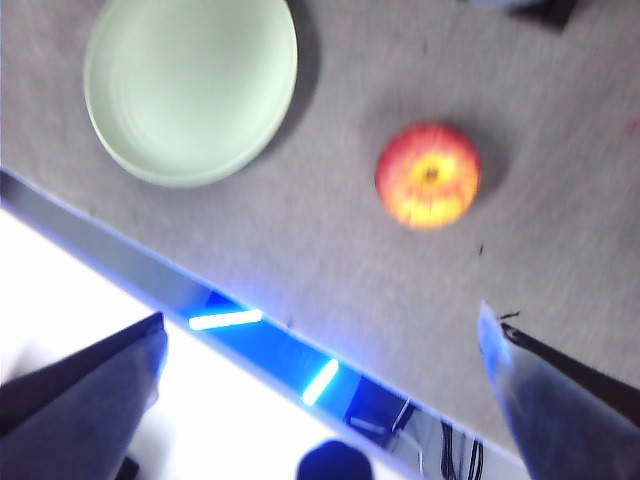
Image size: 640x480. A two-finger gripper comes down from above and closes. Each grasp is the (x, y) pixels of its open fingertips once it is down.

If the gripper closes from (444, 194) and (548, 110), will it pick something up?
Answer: No

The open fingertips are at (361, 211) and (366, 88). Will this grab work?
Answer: No

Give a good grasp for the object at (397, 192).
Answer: [[364, 195], [493, 164]]

